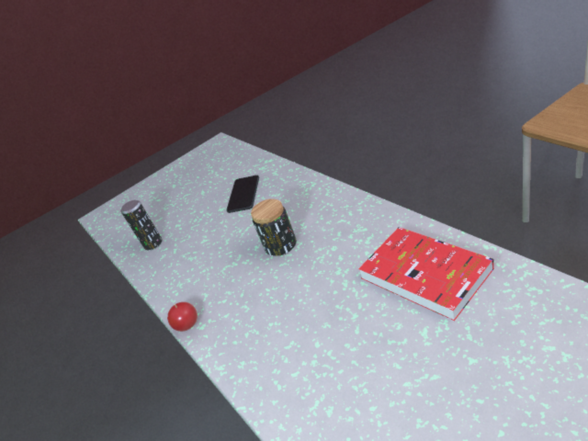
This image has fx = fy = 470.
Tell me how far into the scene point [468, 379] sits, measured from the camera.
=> approximately 73.5cm
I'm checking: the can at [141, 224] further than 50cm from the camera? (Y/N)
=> Y
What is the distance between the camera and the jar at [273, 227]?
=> approximately 102.9cm
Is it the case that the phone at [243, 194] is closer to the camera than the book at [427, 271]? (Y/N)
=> N
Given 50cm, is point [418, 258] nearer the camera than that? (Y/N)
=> N
